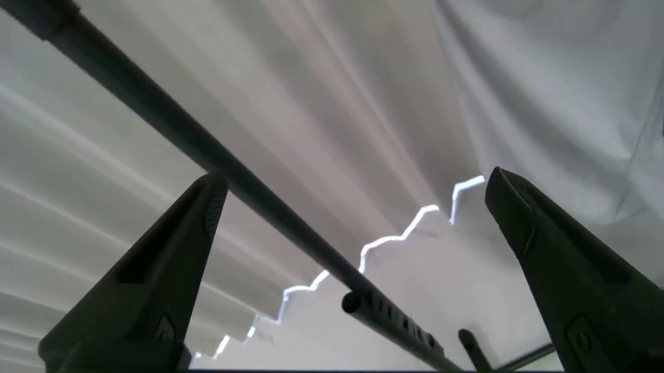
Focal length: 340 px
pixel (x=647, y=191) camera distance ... 40 cm
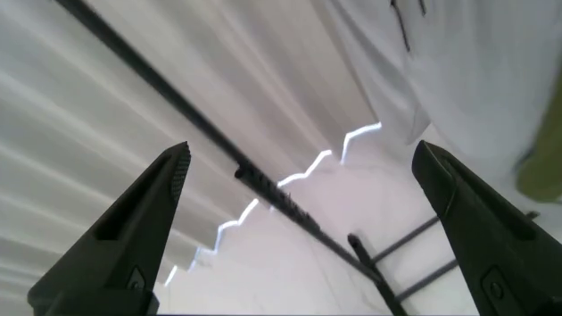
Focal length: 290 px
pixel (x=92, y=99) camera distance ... 93 cm
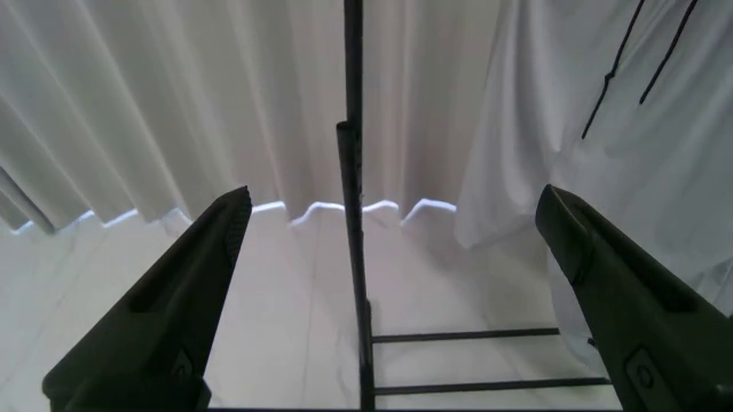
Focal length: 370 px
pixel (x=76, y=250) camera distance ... 134 cm
